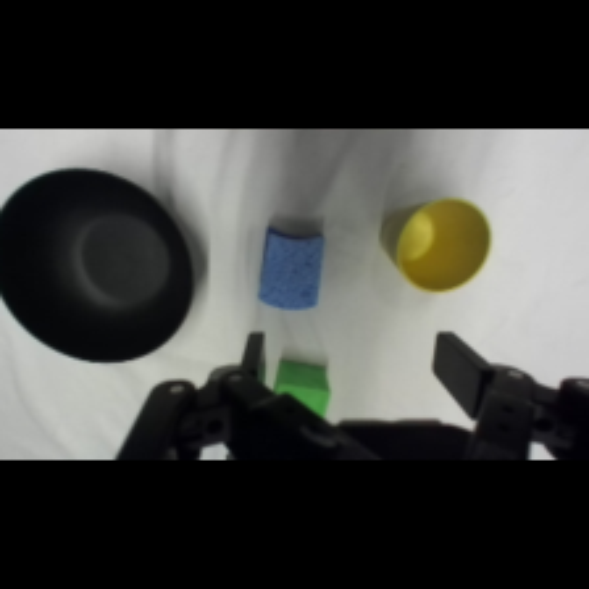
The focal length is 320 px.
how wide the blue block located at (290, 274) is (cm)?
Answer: 6
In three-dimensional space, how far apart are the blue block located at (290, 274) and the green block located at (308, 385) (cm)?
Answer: 12
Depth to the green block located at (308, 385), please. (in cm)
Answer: 34
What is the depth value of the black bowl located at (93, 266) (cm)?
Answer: 33
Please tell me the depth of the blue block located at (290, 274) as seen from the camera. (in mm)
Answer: 306
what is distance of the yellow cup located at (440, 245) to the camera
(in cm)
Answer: 32
